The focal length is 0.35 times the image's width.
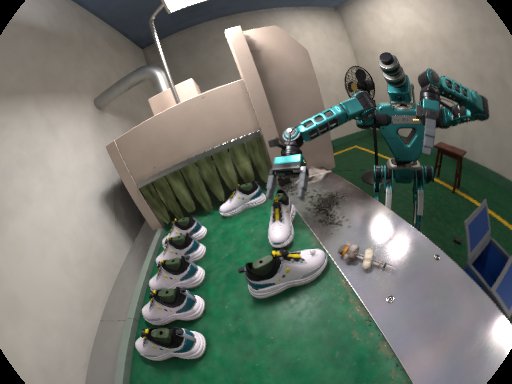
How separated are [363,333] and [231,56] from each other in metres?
3.200

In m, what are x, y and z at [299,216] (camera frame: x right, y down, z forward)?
(0.162, 0.091, 0.656)

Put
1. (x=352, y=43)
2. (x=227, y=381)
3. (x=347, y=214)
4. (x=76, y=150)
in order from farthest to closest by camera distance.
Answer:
1. (x=352, y=43)
2. (x=76, y=150)
3. (x=347, y=214)
4. (x=227, y=381)

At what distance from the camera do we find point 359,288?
33.5cm

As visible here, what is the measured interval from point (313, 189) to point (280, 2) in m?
3.230

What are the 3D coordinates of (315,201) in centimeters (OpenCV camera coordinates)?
(23.7, 3.8, 69.3)

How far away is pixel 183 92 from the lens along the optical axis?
34.51 inches

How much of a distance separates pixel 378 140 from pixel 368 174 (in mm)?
1519

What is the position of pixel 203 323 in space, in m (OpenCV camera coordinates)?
(-0.140, 0.351, 0.380)

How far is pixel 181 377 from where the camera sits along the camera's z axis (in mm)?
238

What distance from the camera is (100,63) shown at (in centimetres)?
85.7

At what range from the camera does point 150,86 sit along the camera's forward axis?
80.24 inches

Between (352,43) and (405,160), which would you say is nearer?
(405,160)

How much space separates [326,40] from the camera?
7.581 feet

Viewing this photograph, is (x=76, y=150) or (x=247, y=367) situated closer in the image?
(x=247, y=367)

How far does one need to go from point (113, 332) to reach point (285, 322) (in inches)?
23.33

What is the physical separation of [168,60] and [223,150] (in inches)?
102.28

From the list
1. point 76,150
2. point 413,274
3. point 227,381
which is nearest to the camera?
point 227,381

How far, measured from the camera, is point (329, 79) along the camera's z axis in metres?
2.655

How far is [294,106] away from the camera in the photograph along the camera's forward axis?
784mm

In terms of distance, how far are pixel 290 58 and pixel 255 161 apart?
1.754ft

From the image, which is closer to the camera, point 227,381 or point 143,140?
point 227,381

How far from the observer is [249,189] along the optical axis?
788 millimetres
